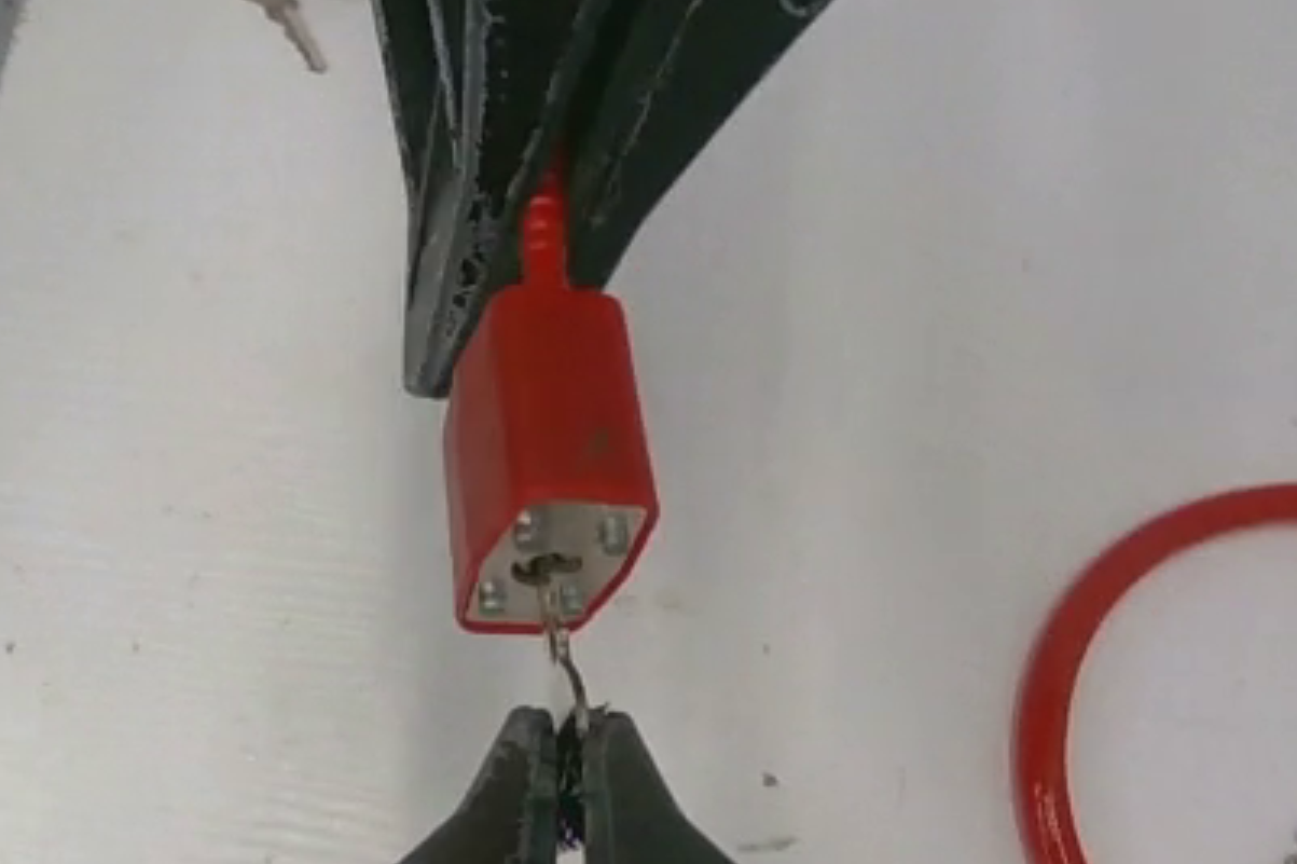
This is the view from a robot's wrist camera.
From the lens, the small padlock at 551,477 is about 5.4 in away.
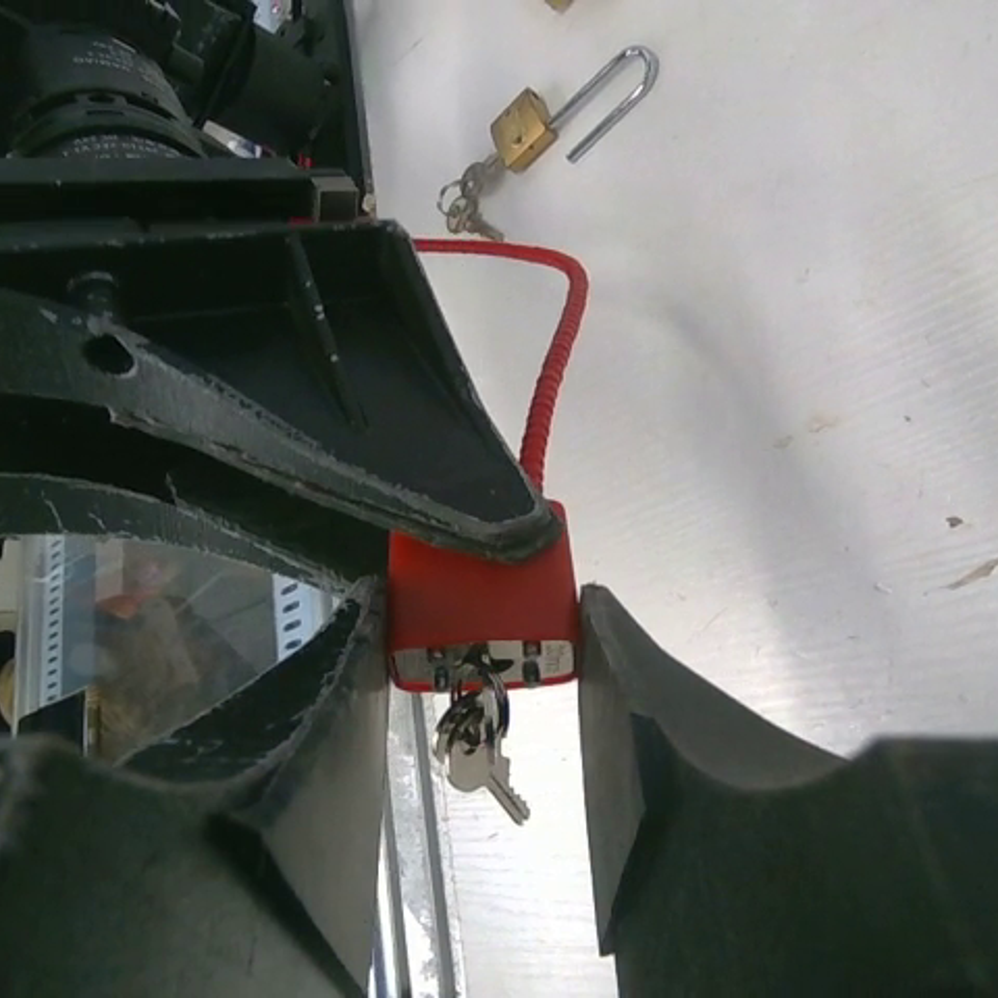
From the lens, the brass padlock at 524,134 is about 14.7 in away.
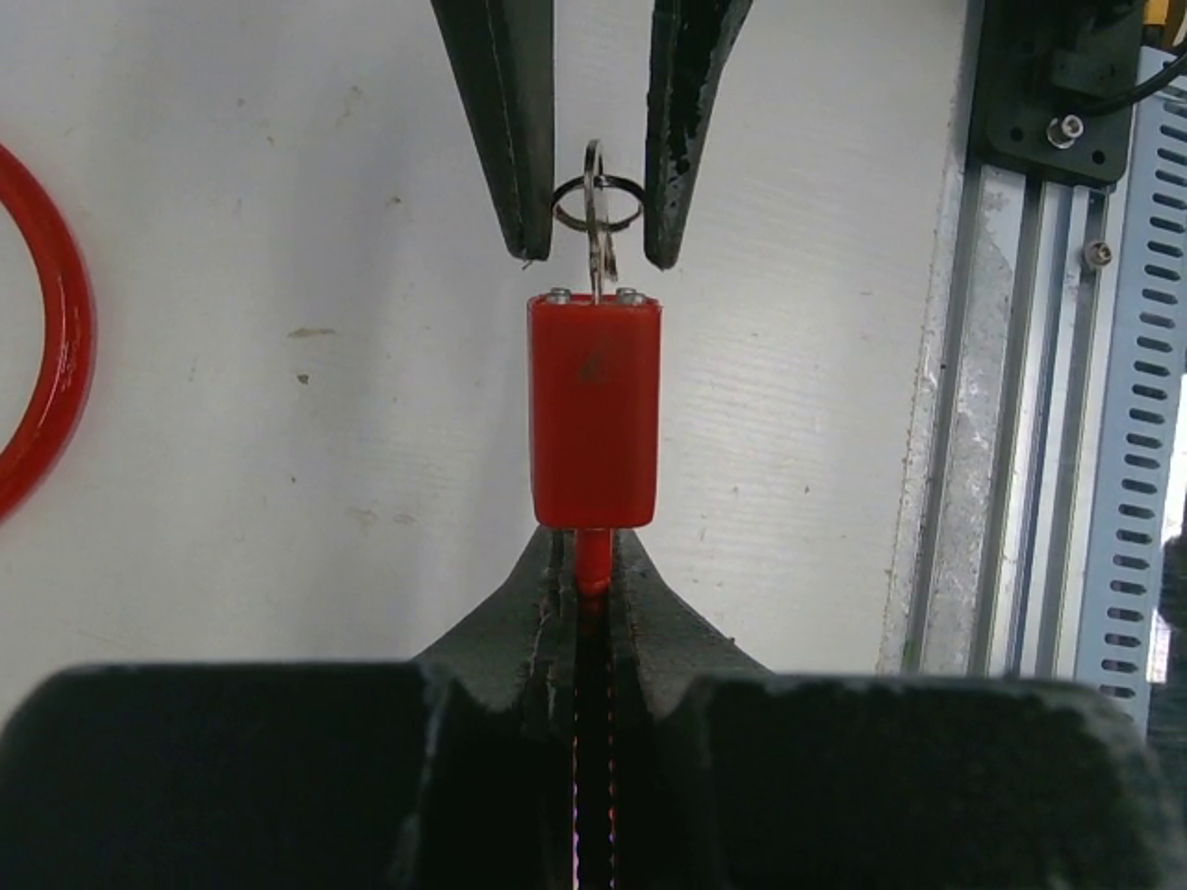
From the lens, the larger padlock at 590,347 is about 3.7 in away.
